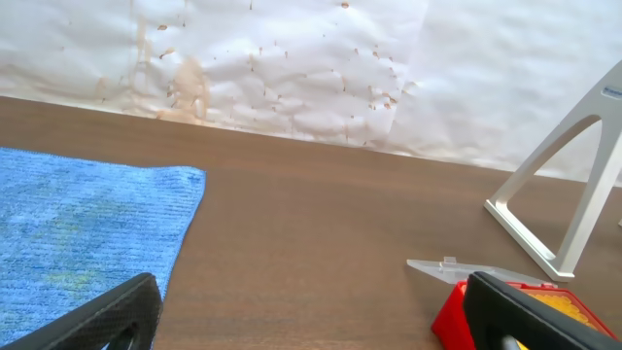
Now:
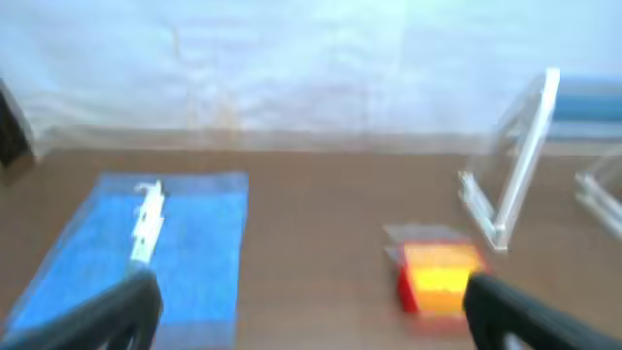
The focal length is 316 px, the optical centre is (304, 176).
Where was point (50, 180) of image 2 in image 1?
out of view
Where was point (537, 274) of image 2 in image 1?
out of view
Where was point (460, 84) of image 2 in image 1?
[492, 75]
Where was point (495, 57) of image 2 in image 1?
[535, 47]
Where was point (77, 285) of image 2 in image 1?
out of view
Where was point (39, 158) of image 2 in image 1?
out of view
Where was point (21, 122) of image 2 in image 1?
out of view
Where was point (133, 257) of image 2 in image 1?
out of view
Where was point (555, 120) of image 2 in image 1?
out of view
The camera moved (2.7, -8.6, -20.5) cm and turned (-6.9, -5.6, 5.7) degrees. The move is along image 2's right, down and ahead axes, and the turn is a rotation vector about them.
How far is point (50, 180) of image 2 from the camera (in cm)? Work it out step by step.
Same point in image 1: out of view, so can't triangulate
Estimated depth: about 66.9 cm
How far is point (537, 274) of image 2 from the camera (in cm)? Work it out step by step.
Same point in image 1: out of view, so can't triangulate
Estimated depth: about 54.6 cm
